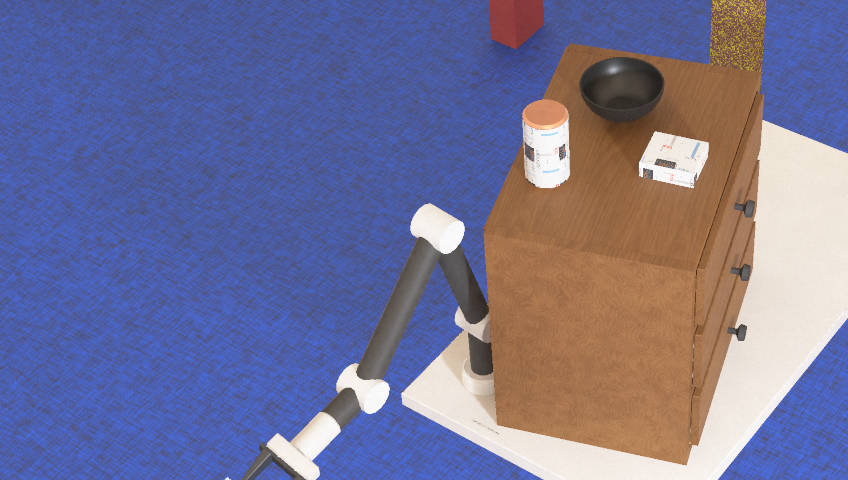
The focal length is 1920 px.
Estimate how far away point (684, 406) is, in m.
2.867
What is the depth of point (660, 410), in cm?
289.1
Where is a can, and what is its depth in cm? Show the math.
Position in the image: (546, 143)
Edge pixels: (544, 100), (548, 188)
Size in the image = √((548 − 544)² + (188 − 100)²) = 88 px
Real size ≈ 13.2 cm
Distance = focal length × real size ÷ size in the image = 1920 × 13.2 ÷ 88 = 288.0 cm
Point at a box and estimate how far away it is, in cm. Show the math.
Position in the image: (673, 159)
Edge pixels: (644, 153), (703, 165)
Size in the image = √((703 − 644)² + (165 − 153)²) = 60 px
Real size ≈ 8.8 cm
Distance = focal length × real size ÷ size in the image = 1920 × 8.8 ÷ 60 = 281.6 cm
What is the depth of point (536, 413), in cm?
299.4
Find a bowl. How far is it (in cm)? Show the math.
Position in the image: (621, 88)
Edge pixels: (580, 90), (663, 90)
Size in the image = 663 − 580 = 83 px
Real size ≈ 12.6 cm
Distance = focal length × real size ÷ size in the image = 1920 × 12.6 ÷ 83 = 291.5 cm
